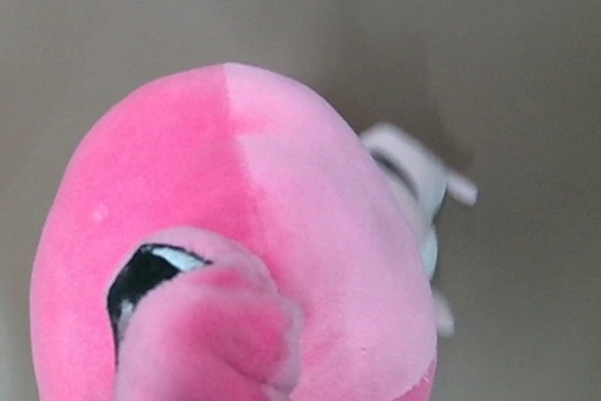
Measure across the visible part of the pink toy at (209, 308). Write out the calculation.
Actual size ≈ 13.5 cm
Opposite edges: (40, 385), (404, 220)
Apparent size = sqrt((404 - 40)^2 + (385 - 220)^2) = 400 px
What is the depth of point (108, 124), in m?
0.20
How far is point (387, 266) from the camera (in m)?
0.20
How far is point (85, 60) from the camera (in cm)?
55.1
